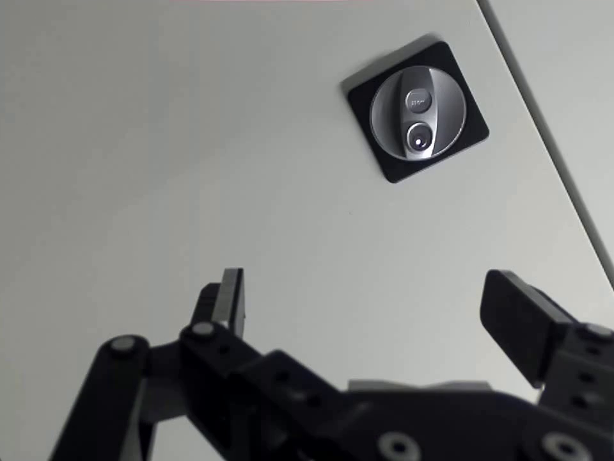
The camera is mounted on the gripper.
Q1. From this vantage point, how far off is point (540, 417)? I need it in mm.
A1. 79

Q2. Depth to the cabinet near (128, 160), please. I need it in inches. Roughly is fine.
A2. 15

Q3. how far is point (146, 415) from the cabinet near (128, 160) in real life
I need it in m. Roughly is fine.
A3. 0.33

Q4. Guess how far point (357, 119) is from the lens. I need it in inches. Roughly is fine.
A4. 14

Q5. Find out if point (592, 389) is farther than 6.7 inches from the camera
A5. No.

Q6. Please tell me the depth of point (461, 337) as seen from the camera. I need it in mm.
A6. 388

